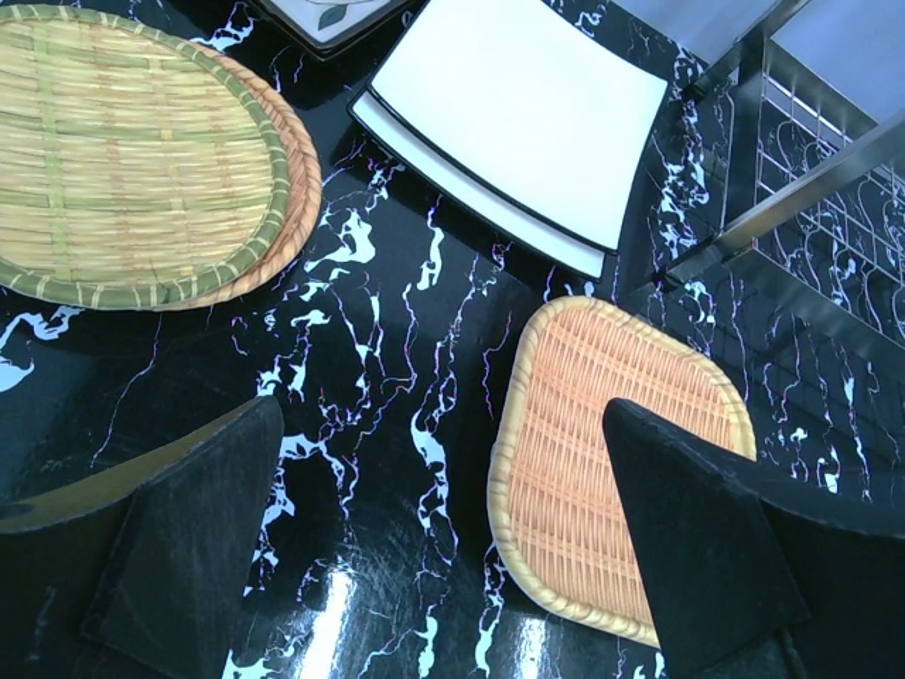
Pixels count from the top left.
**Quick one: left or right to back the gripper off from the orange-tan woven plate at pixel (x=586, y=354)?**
left

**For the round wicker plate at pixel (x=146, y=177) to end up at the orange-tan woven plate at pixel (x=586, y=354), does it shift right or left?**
right

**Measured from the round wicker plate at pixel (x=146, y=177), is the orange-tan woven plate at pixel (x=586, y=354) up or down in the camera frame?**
down

